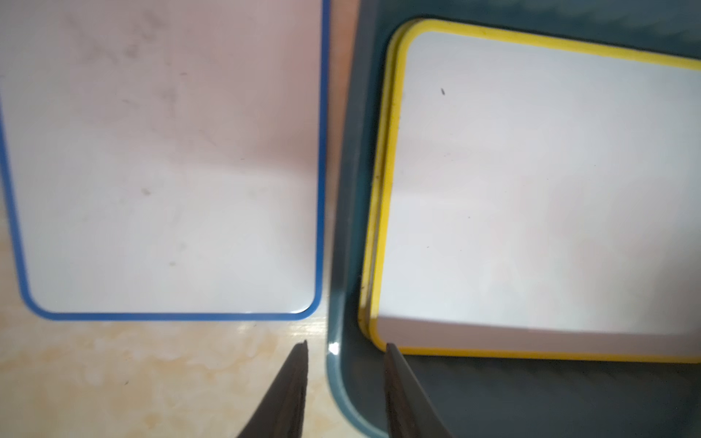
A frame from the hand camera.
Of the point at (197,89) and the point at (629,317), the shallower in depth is the point at (197,89).
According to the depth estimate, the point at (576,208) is 17.9 cm from the camera.
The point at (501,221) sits 17.7 cm from the camera.
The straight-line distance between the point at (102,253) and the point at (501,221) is 28.6 cm.
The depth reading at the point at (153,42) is 15.6 cm.
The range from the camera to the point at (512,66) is 16.0 cm.
